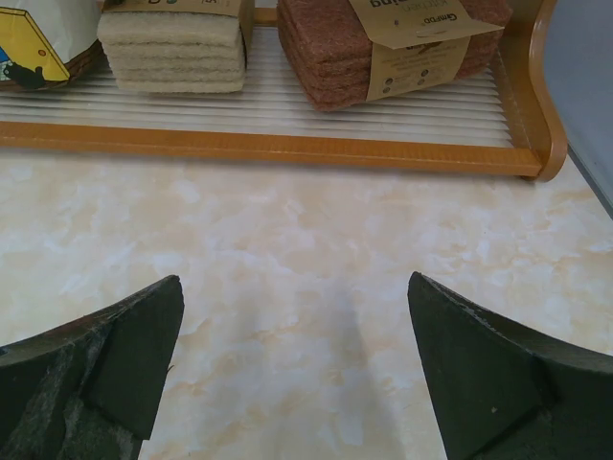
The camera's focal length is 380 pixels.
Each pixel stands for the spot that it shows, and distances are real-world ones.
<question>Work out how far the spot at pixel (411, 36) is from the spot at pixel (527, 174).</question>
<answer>About 4.9 inches.</answer>
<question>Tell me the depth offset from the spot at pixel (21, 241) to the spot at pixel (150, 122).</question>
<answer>It's 2.2 inches deeper.</answer>
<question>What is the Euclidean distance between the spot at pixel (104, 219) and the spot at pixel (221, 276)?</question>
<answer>That's roughly 3.8 inches.</answer>
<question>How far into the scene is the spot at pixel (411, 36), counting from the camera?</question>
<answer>9.8 inches or so.</answer>
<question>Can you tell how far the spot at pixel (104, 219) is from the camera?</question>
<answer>Close to 10.1 inches.</answer>
